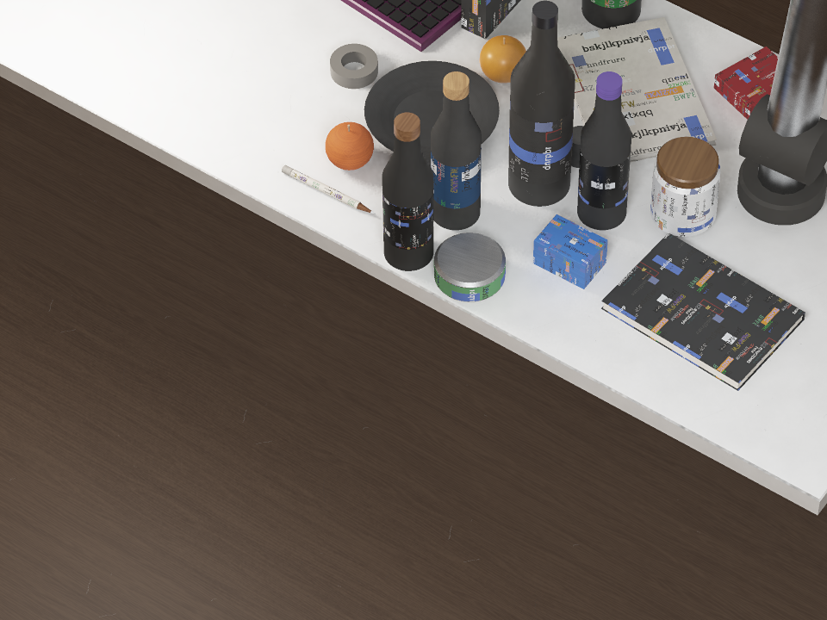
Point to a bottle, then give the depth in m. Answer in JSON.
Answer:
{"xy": [456, 158], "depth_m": 3.727}

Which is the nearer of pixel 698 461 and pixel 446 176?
pixel 446 176

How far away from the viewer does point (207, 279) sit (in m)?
4.573

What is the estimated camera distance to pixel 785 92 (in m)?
3.708

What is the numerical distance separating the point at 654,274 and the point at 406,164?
336 mm

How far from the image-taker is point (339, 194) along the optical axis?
12.641ft

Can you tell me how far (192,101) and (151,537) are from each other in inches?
25.95

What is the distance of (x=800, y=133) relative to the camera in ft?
12.268

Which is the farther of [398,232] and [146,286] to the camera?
[146,286]

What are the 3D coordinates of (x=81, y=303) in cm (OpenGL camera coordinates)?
(-47.6, 0.9, -454.7)

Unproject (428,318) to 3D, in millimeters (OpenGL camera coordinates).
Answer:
(21, -12, -4525)

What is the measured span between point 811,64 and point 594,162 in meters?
0.278

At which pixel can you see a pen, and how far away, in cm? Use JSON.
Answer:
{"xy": [325, 189], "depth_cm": 385.9}

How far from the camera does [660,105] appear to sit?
3.941 metres

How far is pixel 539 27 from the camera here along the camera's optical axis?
3.645 metres

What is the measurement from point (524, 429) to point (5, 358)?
29.17 inches

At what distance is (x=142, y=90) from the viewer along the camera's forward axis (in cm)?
397.7

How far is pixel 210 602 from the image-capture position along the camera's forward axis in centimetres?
422.2

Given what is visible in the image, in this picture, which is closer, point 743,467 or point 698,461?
point 743,467
